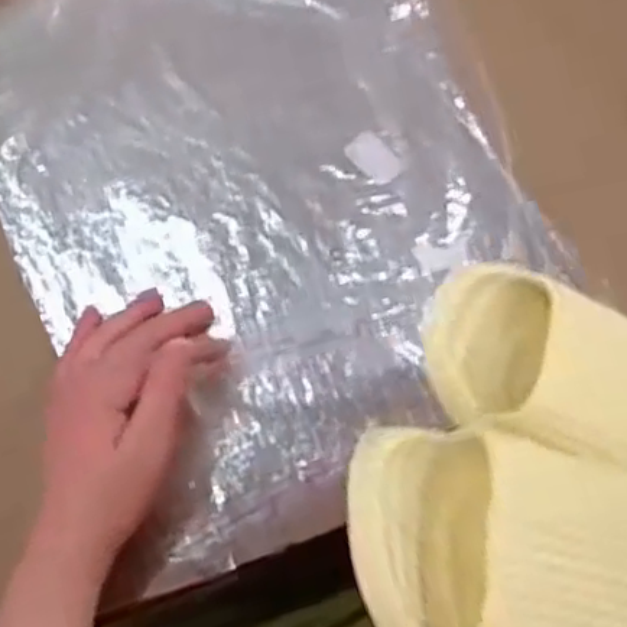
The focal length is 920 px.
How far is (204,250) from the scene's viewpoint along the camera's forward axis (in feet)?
1.88

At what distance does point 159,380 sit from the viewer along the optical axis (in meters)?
0.49

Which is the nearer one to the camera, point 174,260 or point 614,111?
point 174,260

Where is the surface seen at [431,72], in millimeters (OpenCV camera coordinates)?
(80, -165, 617)

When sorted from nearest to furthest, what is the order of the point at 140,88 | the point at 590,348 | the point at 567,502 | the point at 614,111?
the point at 567,502 < the point at 590,348 < the point at 140,88 < the point at 614,111

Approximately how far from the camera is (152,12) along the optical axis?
0.62m

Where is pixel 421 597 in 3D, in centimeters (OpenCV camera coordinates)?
(4.0, 10.8, 37.3)

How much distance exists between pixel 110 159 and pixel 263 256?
121 millimetres

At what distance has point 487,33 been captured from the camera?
78.3 centimetres

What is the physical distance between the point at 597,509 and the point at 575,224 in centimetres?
44.6

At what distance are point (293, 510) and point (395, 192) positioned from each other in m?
0.21

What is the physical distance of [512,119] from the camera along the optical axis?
78.8 centimetres

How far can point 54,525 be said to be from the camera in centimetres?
45.7

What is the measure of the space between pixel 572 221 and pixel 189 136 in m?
0.36

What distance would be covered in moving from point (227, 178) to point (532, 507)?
302 millimetres

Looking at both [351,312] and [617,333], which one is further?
[351,312]

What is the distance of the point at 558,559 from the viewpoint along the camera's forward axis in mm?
376

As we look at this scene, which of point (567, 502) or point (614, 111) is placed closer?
point (567, 502)

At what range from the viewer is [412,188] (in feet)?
1.93

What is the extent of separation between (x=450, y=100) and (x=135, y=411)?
0.30 meters

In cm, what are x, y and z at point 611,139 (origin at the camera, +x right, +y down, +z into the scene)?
(24.2, -14.4, 75.4)

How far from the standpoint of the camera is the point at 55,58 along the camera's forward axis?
60.8 centimetres

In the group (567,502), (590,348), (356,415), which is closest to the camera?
(567,502)
